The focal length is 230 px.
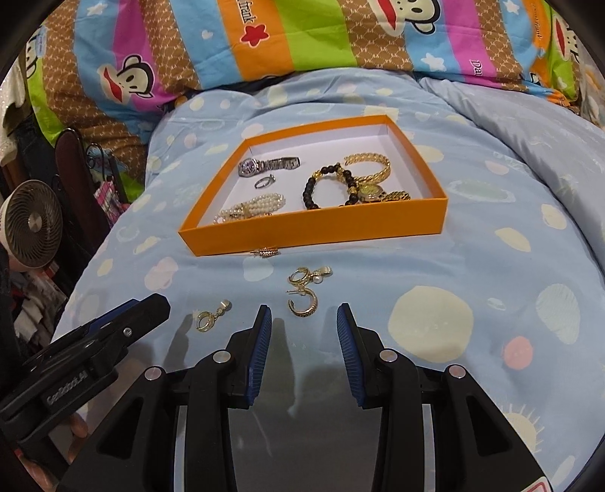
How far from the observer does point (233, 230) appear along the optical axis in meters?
0.166

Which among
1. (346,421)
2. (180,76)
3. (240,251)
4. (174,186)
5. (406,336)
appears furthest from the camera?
(180,76)

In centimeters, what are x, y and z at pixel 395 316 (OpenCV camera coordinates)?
(5.1, 3.5, 12.0)

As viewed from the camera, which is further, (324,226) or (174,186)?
(174,186)

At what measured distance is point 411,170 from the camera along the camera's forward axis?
0.203 metres

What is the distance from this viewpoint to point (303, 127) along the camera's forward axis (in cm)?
29.0

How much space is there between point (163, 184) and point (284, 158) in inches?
10.21

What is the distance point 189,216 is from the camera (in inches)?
7.50

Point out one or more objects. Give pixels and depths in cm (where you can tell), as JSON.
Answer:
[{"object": "dark bead bracelet", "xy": [324, 187]}, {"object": "hoop", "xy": [303, 302]}, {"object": "silver watch", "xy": [269, 165], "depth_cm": 27.5}, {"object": "pearl bracelet", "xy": [251, 208]}, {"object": "orange tray", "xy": [313, 233], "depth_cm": 16.2}, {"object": "small fan", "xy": [32, 223]}]

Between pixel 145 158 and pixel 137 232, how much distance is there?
0.510 m

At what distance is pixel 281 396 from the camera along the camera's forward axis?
0.347 ft

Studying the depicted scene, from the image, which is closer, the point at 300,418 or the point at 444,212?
the point at 300,418

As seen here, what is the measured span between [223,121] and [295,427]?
24.93 inches

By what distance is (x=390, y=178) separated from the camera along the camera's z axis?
208 mm

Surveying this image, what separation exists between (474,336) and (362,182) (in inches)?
6.23

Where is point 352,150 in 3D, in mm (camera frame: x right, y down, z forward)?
(59, -127, 263)

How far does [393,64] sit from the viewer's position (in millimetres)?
396

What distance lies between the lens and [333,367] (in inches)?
4.38
